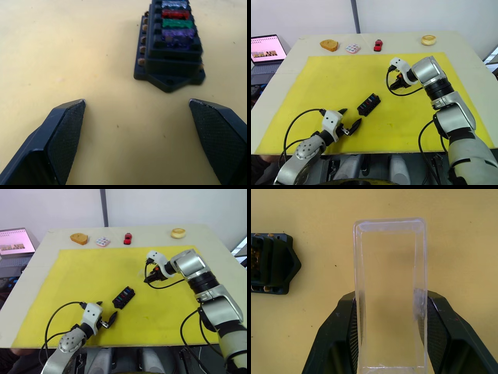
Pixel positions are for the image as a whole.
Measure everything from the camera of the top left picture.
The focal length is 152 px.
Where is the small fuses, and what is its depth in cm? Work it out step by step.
Position in the image: (177, 23)
Endpoints: (162, 23), (192, 24)
Size in pixels = √((192 - 162)² + (24 - 23)²) = 30 px
Actual size ≈ 2.1 cm
Depth = focal length · actual size / size in pixels = 152 · 2.1 / 30 = 10.6 cm
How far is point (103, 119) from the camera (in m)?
0.100
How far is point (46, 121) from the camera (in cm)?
6.6
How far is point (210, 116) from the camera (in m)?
0.077
